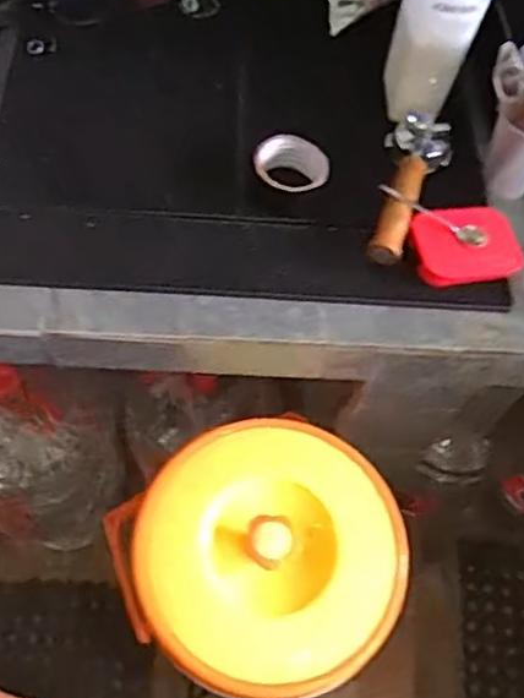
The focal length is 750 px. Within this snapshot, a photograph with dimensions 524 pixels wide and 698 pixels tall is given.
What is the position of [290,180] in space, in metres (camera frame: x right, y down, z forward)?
(0.033, -0.193, 0.856)

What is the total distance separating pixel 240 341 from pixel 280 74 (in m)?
0.431

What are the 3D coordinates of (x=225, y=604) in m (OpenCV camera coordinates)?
(-0.038, 0.269, 0.812)

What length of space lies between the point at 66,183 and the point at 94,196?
0.040 metres

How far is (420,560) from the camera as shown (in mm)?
1496

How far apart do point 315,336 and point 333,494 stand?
0.590ft

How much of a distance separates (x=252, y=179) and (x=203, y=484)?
1.152 ft

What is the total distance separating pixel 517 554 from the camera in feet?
5.210

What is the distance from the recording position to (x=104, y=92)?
960 millimetres

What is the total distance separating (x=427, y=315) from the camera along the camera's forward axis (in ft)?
2.687

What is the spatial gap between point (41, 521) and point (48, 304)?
2.743ft

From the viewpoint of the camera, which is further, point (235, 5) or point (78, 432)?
point (78, 432)

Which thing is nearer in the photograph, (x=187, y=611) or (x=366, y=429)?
(x=187, y=611)

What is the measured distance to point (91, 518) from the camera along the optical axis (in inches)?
59.44

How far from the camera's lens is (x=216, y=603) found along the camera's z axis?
2.667 ft

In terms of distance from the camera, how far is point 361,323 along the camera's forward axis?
81.1 centimetres

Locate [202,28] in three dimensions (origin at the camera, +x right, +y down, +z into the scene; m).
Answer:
(-0.082, -0.443, 1.023)

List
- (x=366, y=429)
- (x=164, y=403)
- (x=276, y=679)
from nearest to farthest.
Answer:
1. (x=276, y=679)
2. (x=366, y=429)
3. (x=164, y=403)

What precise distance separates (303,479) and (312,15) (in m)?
0.636

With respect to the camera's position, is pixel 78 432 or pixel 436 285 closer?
pixel 436 285

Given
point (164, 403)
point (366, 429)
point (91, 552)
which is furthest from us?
point (91, 552)

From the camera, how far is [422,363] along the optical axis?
0.832m

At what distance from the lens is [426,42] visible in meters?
0.845
